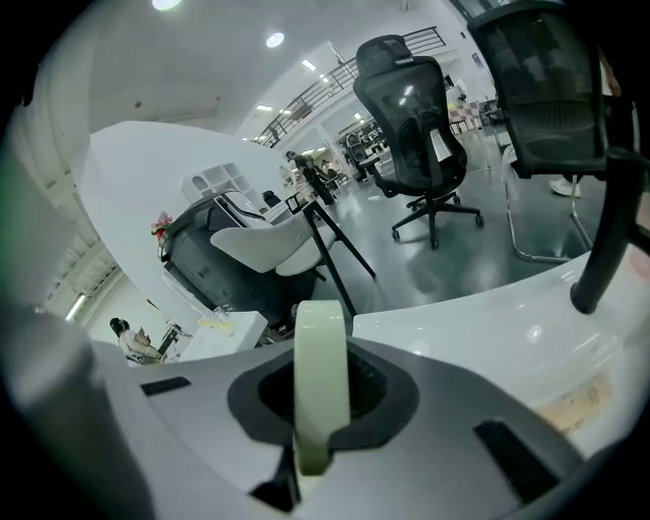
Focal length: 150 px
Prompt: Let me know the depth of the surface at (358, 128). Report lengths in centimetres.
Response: 409.6 centimetres

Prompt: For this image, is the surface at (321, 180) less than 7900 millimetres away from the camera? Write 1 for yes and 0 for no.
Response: 1

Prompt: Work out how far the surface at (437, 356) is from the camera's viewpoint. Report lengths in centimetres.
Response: 14.5 centimetres

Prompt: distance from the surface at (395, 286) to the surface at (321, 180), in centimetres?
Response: 345.7 centimetres

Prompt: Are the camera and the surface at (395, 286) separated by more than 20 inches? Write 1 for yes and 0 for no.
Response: 1

